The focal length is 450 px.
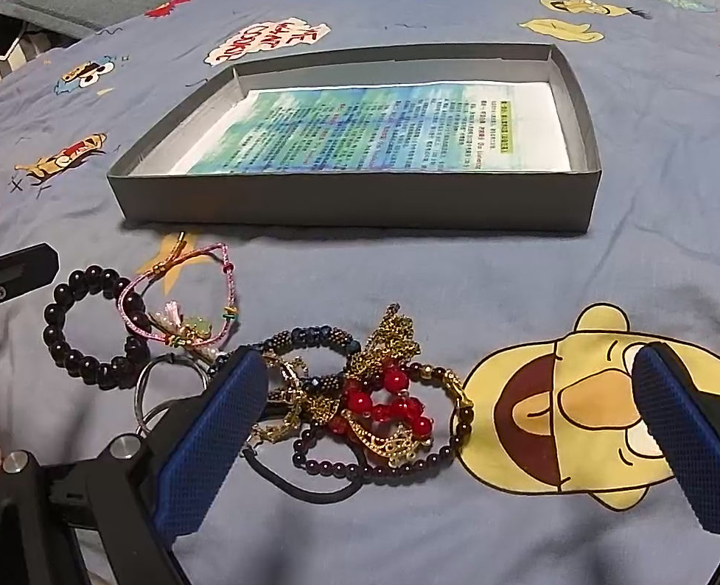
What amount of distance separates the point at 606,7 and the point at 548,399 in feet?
1.94

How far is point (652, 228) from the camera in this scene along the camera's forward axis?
194 mm

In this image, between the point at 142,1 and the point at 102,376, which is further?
the point at 142,1

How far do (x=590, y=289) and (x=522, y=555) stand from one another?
116 millimetres

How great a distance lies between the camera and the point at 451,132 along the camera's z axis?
0.946 ft

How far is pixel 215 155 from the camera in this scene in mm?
323

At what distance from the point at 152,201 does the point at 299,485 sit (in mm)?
189

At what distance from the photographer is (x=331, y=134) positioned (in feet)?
1.03

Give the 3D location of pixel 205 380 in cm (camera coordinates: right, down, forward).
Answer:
(-7.8, 4.5, 21.6)

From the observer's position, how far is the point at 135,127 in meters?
0.40

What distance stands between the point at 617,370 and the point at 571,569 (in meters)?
0.08

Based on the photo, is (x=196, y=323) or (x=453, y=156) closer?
(x=196, y=323)

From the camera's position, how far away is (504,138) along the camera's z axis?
0.894 feet

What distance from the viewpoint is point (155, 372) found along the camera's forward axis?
0.23 meters

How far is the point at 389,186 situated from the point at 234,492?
0.511 ft

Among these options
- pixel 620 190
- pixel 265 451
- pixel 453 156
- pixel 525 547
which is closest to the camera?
pixel 525 547

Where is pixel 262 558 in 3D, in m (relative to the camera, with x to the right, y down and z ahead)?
(-0.043, 0.107, 0.157)

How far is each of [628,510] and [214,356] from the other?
194 mm

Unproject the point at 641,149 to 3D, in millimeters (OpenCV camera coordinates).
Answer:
(183, -91, 244)

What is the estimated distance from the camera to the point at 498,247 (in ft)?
0.68

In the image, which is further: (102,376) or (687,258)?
(102,376)

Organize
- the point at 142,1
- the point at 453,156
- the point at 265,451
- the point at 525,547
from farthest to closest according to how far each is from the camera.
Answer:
the point at 142,1 → the point at 453,156 → the point at 265,451 → the point at 525,547

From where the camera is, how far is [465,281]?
201mm
